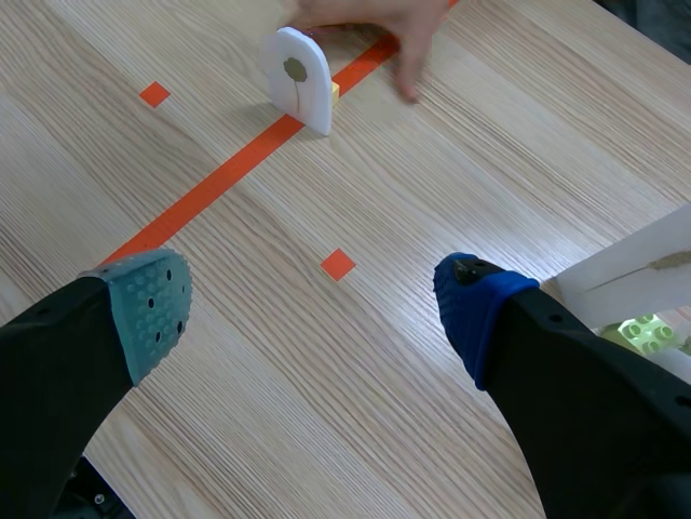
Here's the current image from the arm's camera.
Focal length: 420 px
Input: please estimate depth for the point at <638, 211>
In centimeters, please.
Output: ~36.0 cm
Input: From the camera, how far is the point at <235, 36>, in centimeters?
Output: ~39.0 cm
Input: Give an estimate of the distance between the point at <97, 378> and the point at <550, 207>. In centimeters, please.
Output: ~35.2 cm
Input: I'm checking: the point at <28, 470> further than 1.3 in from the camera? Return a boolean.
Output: True
